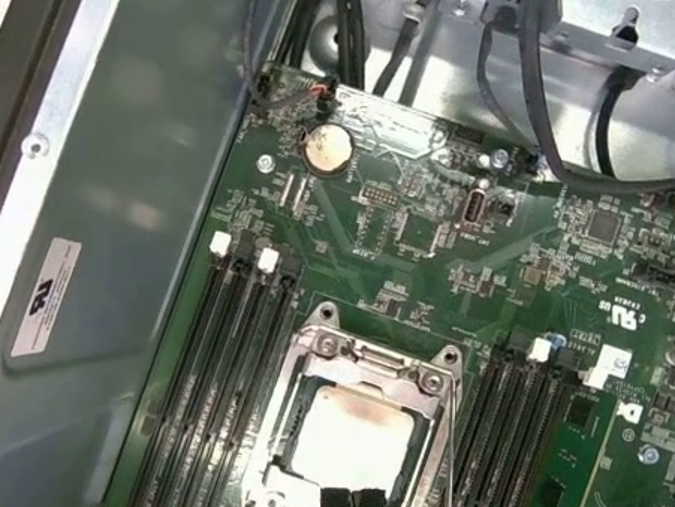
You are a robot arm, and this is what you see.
The distance between the lens and the surface at x=666, y=166 is 27.5 cm.
The cpu cover at x=374, y=368 is at a depth of 24.5 cm.
In camera coordinates, the surface at x=310, y=503 has a depth of 23.9 cm.
